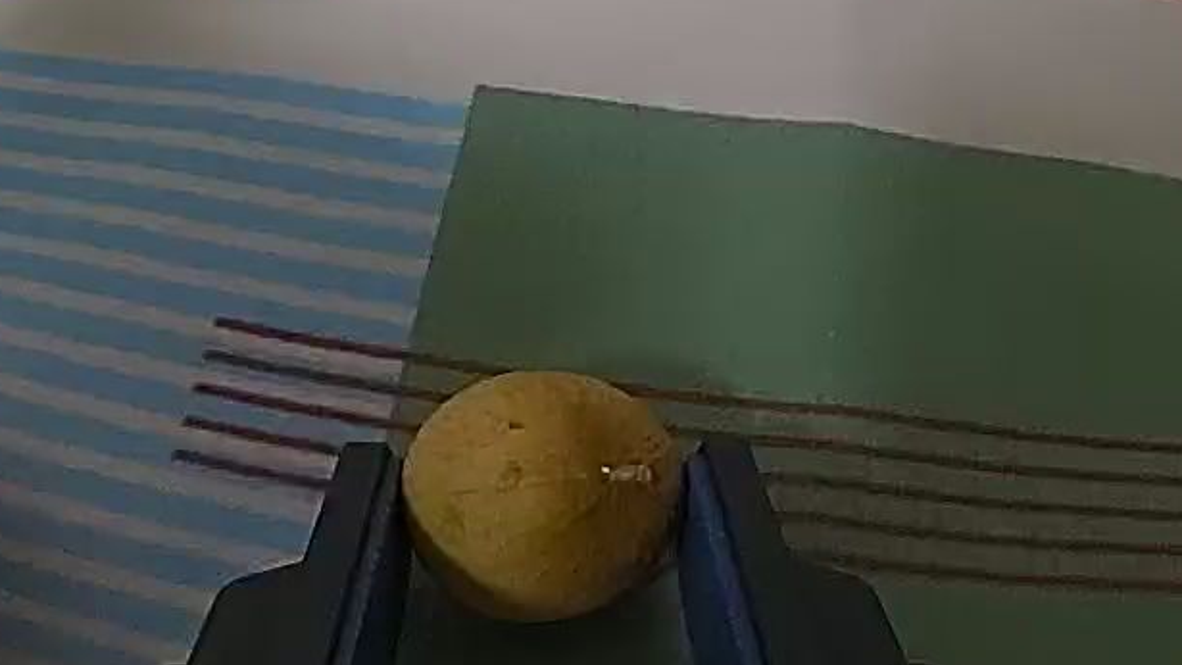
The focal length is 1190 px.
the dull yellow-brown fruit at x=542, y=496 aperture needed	2.7 cm.
